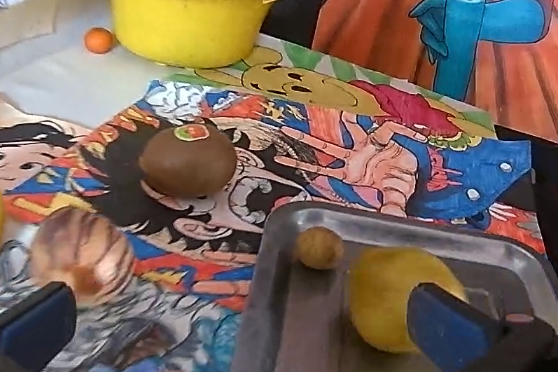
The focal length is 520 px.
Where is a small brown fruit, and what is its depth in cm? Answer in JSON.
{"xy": [318, 248], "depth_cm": 30.5}
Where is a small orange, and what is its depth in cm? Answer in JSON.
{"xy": [99, 40], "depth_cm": 58.4}
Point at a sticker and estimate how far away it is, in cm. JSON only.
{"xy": [192, 133], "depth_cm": 34.0}
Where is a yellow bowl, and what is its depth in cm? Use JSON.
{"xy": [189, 19], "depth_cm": 52.9}
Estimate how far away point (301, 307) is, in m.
0.281
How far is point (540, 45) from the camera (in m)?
0.839
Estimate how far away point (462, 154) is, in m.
0.443
